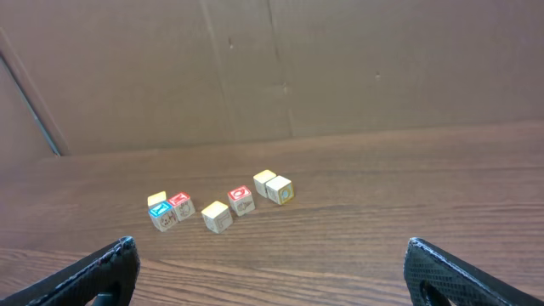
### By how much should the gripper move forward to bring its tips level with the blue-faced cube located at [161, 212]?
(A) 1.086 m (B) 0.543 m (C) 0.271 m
C

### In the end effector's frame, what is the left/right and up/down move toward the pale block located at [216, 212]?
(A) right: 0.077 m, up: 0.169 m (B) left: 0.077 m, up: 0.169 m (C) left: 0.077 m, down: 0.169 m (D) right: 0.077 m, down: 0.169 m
C

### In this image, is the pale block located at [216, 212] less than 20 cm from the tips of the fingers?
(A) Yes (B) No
B

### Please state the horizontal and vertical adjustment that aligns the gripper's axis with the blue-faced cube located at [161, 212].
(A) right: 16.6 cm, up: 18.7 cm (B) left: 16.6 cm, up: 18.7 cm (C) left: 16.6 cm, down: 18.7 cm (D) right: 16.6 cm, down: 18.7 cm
C

